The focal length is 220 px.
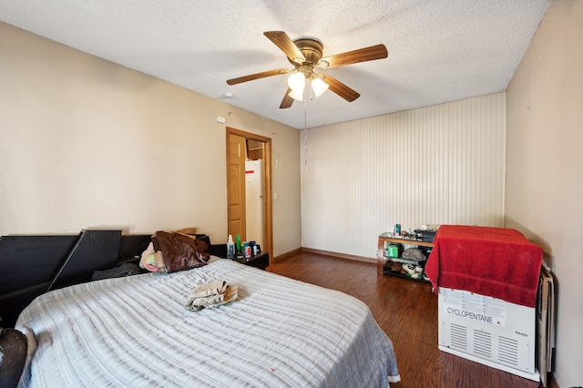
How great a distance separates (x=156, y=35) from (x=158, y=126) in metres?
0.90

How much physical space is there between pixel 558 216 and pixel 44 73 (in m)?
3.71

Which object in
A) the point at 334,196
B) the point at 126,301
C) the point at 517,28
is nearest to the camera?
the point at 126,301

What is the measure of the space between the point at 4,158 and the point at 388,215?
4.21m

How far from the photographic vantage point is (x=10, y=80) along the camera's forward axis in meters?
1.55

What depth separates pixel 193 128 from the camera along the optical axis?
2.67 m

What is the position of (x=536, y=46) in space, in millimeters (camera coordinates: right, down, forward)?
(1878, -1130, 1688)

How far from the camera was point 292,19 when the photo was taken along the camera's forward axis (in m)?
1.54

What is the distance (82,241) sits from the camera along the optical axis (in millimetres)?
1779

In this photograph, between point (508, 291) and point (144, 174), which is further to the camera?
point (144, 174)

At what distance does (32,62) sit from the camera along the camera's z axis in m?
1.64

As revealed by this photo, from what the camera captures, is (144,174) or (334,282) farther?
(334,282)

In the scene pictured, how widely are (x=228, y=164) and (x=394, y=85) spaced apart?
2321 mm

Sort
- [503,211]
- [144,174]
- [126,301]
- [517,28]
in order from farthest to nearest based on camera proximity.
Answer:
1. [503,211]
2. [144,174]
3. [517,28]
4. [126,301]

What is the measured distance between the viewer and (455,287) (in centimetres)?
171

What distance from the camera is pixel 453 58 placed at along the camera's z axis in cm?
203

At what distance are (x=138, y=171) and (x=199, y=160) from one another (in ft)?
2.31

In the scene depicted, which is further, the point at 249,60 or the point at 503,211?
the point at 503,211

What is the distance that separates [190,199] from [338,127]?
2.86 metres

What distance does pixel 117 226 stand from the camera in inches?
80.0

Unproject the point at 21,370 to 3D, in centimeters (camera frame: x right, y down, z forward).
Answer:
(-116, 76, 94)

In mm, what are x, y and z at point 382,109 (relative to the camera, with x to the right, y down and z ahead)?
(1391, -1293, 3375)

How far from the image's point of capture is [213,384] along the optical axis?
0.76m
